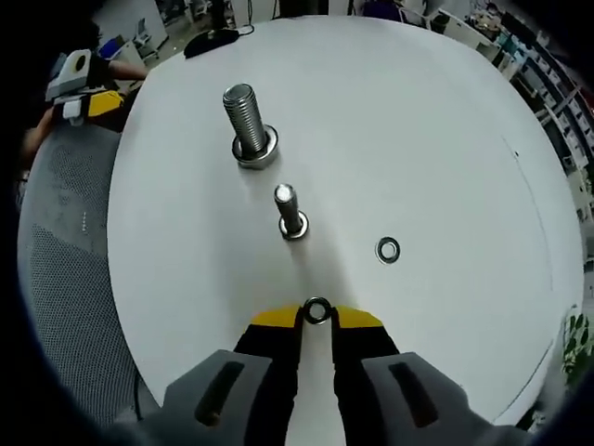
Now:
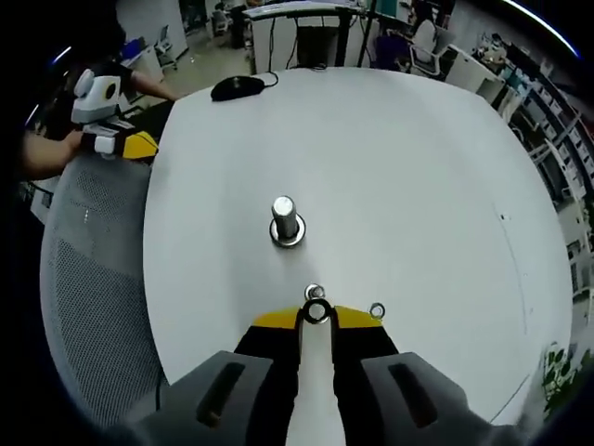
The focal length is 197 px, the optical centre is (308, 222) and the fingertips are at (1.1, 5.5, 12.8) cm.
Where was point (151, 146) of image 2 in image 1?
[116, 99]
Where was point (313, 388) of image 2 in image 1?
[313, 387]
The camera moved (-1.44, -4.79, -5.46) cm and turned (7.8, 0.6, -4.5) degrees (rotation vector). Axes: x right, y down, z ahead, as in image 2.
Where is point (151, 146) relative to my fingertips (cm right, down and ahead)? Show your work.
Same point in image 1: (116, 99)
Lens distortion: too large to triangulate
Estimated depth ~ 17.3 cm
Right of the camera ~ -19.5 cm
Down from the camera ~ -9.5 cm
Offset = (right, down, depth) - fingertips = (-19.5, -9.5, 17.3) - (1.1, 5.5, 12.8) = (-20.6, -15.0, 4.5) cm
Is that point where the fingertips would close? no
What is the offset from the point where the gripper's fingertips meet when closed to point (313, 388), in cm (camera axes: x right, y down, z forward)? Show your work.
Same point in image 1: (313, 387)
Lens distortion: too large to triangulate
Estimated depth ~ 14.6 cm
Right of the camera ~ 0.5 cm
Down from the camera ~ 16.9 cm
Offset = (right, down, depth) - fingertips = (0.5, 16.9, 14.6) - (1.1, 5.5, 12.8) = (-0.6, 11.4, 1.8) cm
Is that point where the fingertips would close? no
